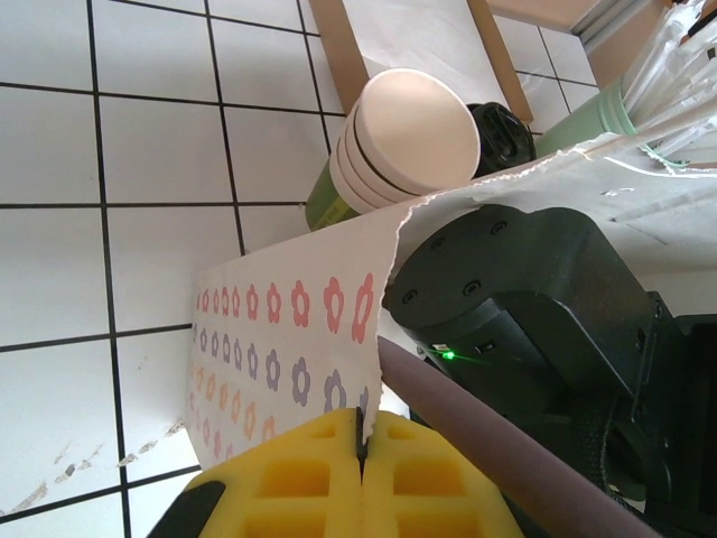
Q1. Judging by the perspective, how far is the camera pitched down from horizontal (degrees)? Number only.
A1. 59

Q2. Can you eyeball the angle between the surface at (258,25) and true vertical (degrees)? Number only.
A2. 90

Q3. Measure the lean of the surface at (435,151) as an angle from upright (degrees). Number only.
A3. 84

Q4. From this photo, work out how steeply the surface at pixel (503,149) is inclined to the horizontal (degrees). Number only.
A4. 2

